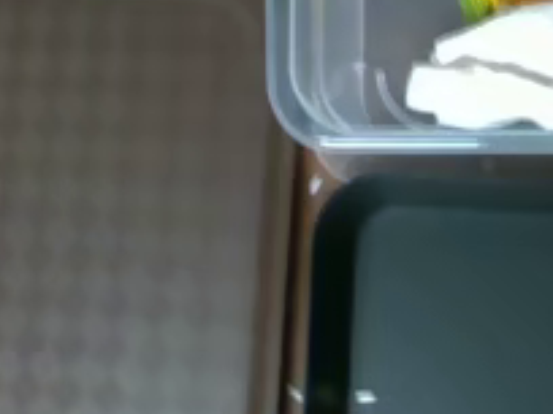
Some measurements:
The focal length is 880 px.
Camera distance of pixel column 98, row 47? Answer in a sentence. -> In camera coordinates, pixel column 98, row 47 has a depth of 35.5 cm.
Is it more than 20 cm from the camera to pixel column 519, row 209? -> yes
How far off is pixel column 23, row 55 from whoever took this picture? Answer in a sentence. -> From the lens, pixel column 23, row 55 is about 36.2 cm away.
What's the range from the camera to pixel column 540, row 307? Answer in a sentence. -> The scene depth at pixel column 540, row 307 is 31.3 cm.
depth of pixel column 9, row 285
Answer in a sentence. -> The estimated depth of pixel column 9, row 285 from the camera is 36.0 cm.
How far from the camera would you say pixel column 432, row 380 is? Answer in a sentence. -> The camera sees pixel column 432, row 380 at a depth of 32.1 cm.
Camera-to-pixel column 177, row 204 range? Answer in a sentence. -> The distance from the camera to pixel column 177, row 204 comes out to 34.5 cm.
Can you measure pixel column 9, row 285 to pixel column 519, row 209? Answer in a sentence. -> The direct distance between pixel column 9, row 285 and pixel column 519, row 209 works out to 20.2 cm.
